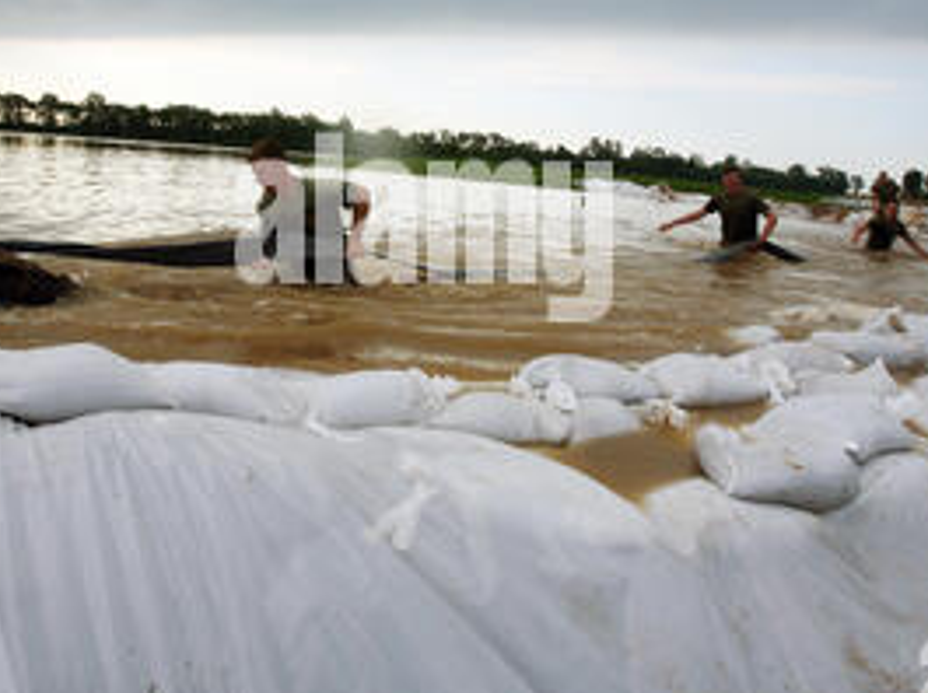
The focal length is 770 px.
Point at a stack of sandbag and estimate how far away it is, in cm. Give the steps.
Position in the image: (803, 449)
Opposite edges: (705, 470), (908, 432)
Size in the image = √((908 - 705)² + (470 - 432)²) = 207 px
Actual size ≈ 48.0 cm
Depth = focal length · actual size / size in the image = 770 · 48.0 / 207 = 178.6 cm
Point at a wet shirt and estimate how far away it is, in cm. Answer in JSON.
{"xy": [1, 281], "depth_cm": 325.0}
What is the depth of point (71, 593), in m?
1.333
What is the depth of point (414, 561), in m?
1.437
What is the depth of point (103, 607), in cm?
132.8
